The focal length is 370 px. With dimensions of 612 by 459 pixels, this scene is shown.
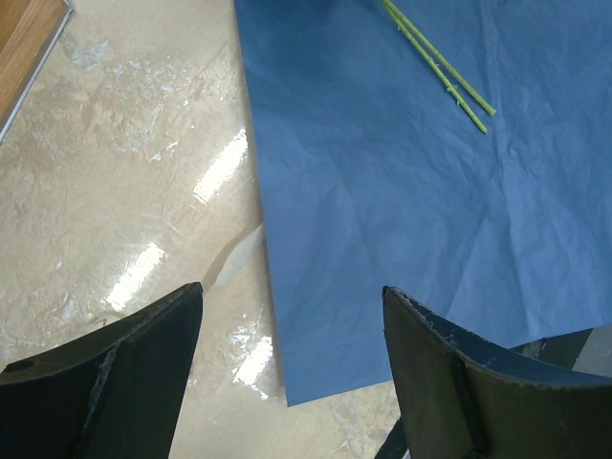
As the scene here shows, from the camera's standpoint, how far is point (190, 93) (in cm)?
32.2

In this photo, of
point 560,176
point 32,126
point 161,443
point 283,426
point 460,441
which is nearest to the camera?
point 460,441

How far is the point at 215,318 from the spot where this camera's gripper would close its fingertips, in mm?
197

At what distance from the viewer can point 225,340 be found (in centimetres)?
32.4

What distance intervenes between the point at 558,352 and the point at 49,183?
52.4cm

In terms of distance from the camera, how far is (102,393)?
7.6cm

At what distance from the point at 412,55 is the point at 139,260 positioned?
32.6cm

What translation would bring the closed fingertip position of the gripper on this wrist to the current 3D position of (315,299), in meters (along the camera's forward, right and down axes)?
(0.178, 0.011, 0.034)

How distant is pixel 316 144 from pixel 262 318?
0.535 feet

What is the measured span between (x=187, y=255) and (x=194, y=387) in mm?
113

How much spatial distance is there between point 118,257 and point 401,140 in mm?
278

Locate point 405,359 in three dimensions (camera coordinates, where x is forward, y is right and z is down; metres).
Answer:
(0.114, 0.029, 0.039)

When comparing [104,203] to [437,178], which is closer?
[104,203]

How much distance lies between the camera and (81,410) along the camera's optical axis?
69mm

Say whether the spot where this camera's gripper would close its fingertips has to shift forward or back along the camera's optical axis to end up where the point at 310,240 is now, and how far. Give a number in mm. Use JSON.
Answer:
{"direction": "forward", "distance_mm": 178}

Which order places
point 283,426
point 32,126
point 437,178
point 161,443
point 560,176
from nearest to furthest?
point 161,443
point 32,126
point 283,426
point 437,178
point 560,176

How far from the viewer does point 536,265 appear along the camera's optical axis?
1.328ft

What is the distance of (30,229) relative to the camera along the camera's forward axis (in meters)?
0.289

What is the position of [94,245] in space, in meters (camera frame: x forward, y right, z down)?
(0.300, -0.177, 0.010)

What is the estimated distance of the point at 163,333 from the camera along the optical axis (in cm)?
10.6

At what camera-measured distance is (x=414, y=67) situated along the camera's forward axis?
376 mm

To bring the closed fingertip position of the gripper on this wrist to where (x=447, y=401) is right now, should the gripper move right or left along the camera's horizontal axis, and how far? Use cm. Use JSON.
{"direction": "right", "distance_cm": 3.8}

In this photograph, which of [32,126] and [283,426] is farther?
[283,426]

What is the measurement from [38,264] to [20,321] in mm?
46

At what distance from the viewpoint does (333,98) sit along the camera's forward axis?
346 millimetres

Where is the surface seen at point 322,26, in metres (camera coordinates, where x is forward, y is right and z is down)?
(0.351, 0.010, -0.195)
